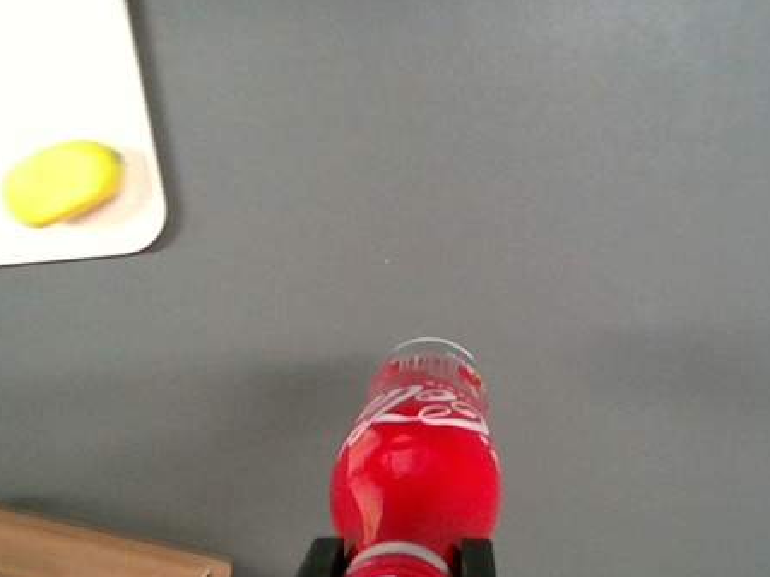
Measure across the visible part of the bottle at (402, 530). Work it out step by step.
True span ≈ 4.0 cm
Opposite edges: (335, 529), (491, 532)
Span in pixels = √((491 − 335)² + (532 − 529)²) = 156 px
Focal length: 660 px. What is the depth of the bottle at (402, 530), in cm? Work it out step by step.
Depth = focal length × true span / span in pixels = 660 × 4.0 / 156 = 16.9 cm
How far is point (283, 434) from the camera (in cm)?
52.9
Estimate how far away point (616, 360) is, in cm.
51.4
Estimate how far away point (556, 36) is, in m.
0.449
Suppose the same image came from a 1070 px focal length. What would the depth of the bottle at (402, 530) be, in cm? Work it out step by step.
Depth = focal length × true span / span in pixels = 1070 × 4.0 / 156 = 27.4 cm
